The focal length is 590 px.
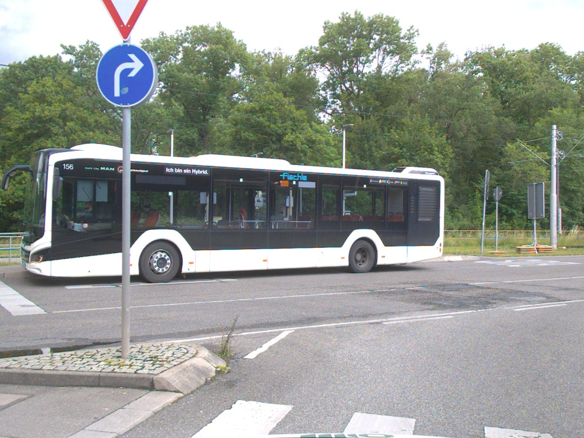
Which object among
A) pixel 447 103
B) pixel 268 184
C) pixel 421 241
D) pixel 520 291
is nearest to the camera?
pixel 520 291

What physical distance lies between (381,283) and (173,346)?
8970 millimetres

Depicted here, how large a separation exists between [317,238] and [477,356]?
9.59 metres

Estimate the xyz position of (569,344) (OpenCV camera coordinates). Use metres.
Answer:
(3.57, 1.53, 7.46)

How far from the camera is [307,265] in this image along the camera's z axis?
16025 mm

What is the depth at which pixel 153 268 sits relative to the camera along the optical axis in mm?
13956

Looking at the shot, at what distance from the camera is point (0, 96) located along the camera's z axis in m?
62.4

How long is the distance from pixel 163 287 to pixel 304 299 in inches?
143

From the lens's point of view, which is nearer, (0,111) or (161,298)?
(161,298)

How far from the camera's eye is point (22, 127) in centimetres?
5339

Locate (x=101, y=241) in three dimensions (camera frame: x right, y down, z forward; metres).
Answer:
(-4.21, 0.47, 13.23)

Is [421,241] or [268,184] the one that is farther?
[421,241]

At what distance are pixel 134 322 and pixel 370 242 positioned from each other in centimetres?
971

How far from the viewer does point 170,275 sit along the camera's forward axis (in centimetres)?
1418

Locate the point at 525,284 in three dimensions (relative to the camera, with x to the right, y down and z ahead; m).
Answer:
(5.86, 1.56, 14.53)

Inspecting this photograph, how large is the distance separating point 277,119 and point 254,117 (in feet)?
5.36

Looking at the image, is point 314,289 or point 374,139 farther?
point 374,139

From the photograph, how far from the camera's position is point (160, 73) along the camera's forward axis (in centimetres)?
572

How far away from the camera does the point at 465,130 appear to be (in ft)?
209

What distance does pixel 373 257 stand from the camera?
1724 cm

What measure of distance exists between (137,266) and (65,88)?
155ft

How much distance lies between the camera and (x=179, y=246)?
46.4 feet

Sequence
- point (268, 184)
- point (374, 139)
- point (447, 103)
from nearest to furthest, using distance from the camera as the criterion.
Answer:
point (268, 184), point (447, 103), point (374, 139)
